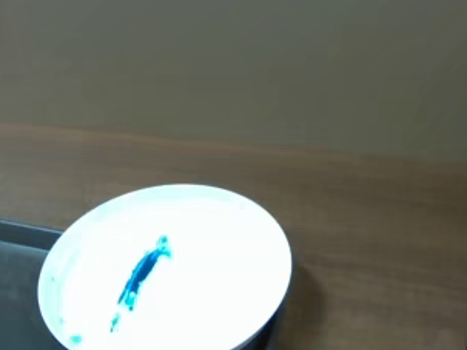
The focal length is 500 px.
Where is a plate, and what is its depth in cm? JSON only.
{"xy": [165, 276], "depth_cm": 37.7}
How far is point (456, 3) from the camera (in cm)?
51.9
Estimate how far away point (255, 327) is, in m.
0.31
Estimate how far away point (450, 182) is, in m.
0.54
